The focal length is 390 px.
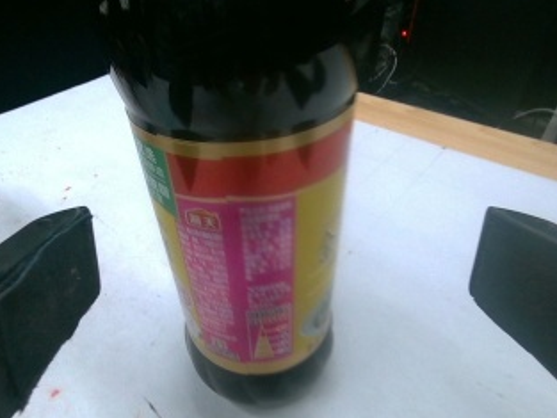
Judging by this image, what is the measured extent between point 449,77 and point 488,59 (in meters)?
0.21

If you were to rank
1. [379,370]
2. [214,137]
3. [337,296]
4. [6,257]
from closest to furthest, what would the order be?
[6,257] < [214,137] < [379,370] < [337,296]

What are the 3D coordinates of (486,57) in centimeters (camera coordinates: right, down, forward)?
(80.6, -58.9, 155.1)

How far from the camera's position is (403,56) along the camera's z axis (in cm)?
181.2

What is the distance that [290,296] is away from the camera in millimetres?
118

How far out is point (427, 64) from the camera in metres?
1.82

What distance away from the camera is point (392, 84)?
1.81 m

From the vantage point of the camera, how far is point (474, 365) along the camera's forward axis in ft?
0.60

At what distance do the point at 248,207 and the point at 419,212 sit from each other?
199 millimetres

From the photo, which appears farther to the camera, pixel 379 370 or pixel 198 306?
pixel 379 370

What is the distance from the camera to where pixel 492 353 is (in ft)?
0.62

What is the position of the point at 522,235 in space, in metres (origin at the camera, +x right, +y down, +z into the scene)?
(0.048, 0.005, 0.079)

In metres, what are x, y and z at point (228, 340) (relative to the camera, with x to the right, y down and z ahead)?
(-0.017, 0.045, 0.130)

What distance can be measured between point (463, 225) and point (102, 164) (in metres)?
0.28

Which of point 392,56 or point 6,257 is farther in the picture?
point 392,56

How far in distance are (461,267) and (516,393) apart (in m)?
0.07

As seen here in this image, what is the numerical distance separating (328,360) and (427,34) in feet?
6.28

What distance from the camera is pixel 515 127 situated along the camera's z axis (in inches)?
60.67

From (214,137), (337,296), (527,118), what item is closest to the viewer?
(214,137)

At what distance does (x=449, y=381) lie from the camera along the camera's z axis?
0.18m

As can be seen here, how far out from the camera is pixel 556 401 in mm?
172

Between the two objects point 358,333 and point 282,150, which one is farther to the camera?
point 358,333

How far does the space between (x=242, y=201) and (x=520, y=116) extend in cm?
171.4
